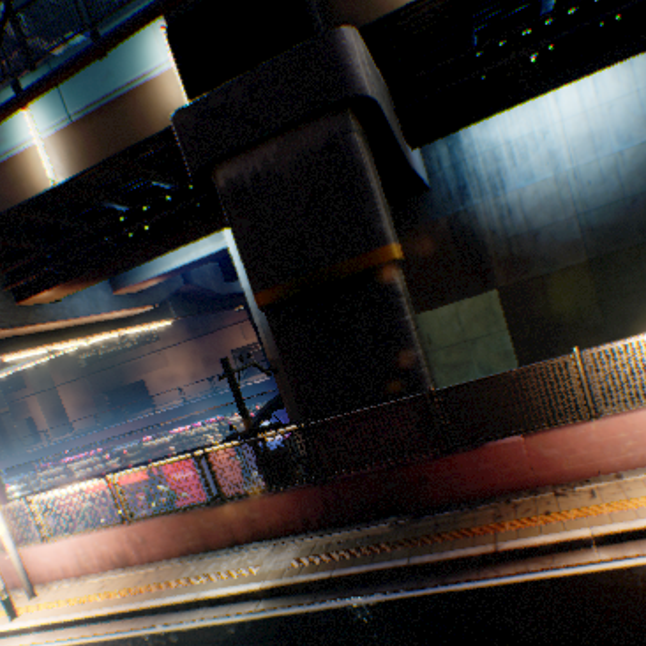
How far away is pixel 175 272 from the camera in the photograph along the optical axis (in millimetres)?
25041

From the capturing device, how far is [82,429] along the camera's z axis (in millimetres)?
65485

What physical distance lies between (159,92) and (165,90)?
0.45 ft

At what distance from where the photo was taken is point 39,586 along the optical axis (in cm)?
1331

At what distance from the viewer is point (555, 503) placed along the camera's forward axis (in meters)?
9.21

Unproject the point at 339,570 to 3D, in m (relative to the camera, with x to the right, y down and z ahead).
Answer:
(0.28, 4.27, 9.20)

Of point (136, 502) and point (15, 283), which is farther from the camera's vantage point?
point (136, 502)

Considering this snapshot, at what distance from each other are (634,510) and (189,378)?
56545 millimetres

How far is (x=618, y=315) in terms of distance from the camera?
19.6 metres

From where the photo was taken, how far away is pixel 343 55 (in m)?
11.7

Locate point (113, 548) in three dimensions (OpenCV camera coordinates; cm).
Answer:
(-496, 535, 1268)

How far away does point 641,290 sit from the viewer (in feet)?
63.3

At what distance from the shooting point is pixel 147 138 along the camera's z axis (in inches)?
544

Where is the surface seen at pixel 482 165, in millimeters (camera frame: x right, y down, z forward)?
(5411, -5223, 20255)

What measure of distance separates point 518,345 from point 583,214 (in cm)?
475

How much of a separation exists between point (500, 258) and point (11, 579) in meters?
18.0

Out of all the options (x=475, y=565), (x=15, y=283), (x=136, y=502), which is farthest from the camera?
(x=136, y=502)

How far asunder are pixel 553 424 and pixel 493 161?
41.7 feet

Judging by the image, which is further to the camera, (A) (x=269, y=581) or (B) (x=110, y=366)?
(B) (x=110, y=366)

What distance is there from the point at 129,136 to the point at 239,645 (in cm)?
1142

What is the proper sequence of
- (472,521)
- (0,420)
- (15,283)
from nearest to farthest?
(472,521) → (15,283) → (0,420)

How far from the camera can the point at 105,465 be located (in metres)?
40.4

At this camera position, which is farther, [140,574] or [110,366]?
[110,366]
